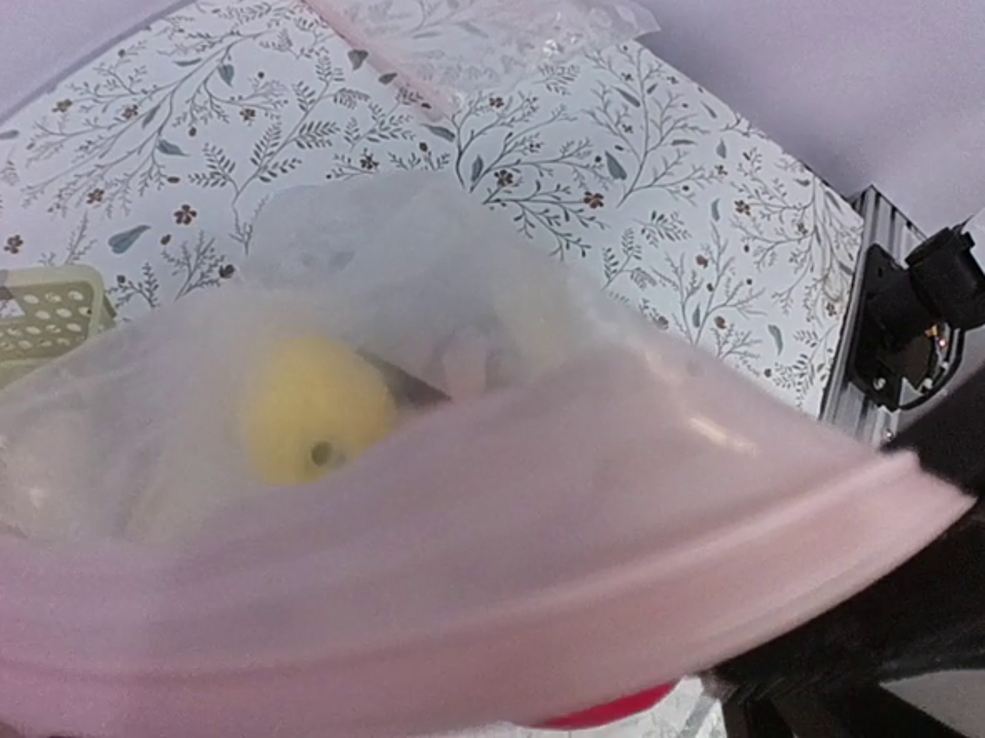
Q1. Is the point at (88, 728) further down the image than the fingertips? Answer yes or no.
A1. Yes.

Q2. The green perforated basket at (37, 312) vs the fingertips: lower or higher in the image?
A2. The green perforated basket at (37, 312) is higher in the image.

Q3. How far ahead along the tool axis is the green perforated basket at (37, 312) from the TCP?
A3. The green perforated basket at (37, 312) is 15.8 centimetres ahead.

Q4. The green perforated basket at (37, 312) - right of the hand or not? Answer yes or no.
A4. no

